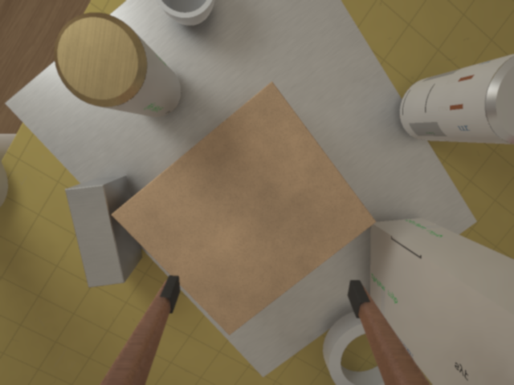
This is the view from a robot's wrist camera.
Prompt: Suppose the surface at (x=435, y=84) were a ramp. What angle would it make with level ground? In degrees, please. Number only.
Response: 90

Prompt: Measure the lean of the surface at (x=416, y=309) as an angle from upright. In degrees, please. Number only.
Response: 0

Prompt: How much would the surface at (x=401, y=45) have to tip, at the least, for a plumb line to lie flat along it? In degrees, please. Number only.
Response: 90

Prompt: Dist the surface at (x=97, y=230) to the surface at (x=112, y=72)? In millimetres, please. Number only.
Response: 150

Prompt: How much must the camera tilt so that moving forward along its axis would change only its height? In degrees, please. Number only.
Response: 12

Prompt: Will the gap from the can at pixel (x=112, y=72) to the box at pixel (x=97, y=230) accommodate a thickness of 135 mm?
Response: No

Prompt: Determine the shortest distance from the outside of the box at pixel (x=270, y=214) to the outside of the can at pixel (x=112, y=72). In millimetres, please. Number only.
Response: 43

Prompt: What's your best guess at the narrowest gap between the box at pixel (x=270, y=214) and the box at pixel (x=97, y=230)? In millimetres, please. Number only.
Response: 7

